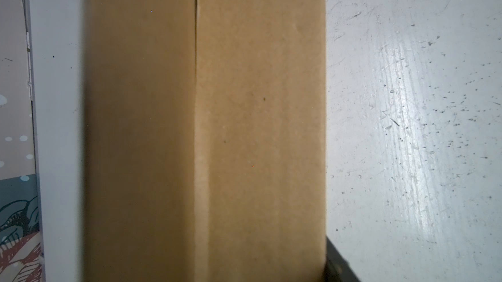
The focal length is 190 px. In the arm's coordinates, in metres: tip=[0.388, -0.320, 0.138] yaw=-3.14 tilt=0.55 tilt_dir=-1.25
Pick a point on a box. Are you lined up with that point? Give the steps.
Box: pixel (249, 119)
Going straight down, the gripper lands at: (274, 172)
Error right in the image ≈ 0.004 m
Error up in the image ≈ 0.050 m
Image right, in the arm's axes = (cos(yaw), sin(yaw)) = (cos(-3.14), sin(-3.14)) = (-1.000, -0.002)
Image up, in the arm's axes = (-sin(yaw), cos(yaw)) = (0.002, -1.000)
Move = error right · image right + error up · image up = 0.004 · (-1.000, -0.002) + 0.050 · (0.002, -1.000) = (-0.004, -0.050) m
Target = tip + move = (0.388, -0.320) + (-0.004, -0.050) = (0.384, -0.370) m
Distance to move = √((-0.004)² + (-0.050)²) = 0.050 m
Lined up (within 0.02 m)? 0.050 ≥ 0.02, so no
